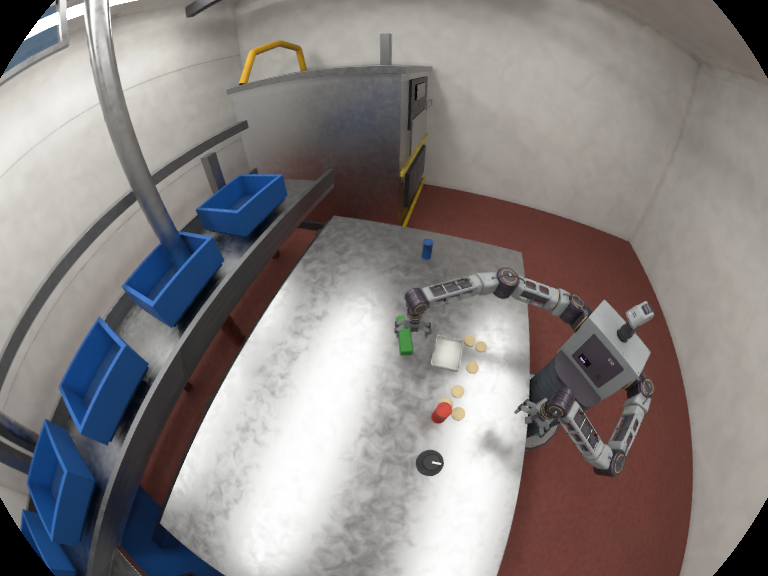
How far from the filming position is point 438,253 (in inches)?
64.34

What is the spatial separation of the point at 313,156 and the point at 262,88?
96.9 centimetres

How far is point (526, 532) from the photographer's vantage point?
1.08m

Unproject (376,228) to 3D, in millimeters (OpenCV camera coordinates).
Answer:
(-52, -415, 1807)

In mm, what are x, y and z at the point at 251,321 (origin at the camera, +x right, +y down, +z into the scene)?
(-1278, 323, 2312)

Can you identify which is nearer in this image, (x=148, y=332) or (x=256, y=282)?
(x=148, y=332)

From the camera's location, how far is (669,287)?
2171mm

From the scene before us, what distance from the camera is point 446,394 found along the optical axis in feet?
3.44

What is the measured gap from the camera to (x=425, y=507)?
735 mm

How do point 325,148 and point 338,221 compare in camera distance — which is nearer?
point 338,221

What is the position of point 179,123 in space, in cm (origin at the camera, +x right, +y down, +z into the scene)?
(-294.6, -237.0, 245.2)

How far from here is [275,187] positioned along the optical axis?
173.8 cm

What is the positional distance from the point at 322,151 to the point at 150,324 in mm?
2186

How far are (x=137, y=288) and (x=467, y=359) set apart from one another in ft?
6.47

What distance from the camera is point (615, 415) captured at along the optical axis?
1555mm

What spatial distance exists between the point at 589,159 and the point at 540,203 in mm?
1137

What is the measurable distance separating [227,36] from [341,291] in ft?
15.93

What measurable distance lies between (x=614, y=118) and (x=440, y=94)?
2591 millimetres

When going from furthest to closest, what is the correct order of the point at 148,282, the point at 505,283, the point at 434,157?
the point at 434,157, the point at 148,282, the point at 505,283

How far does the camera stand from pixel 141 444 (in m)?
0.68

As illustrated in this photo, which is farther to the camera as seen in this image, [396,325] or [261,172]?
[261,172]

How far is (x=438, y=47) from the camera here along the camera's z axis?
2380 mm

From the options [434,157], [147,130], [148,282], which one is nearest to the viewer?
[148,282]
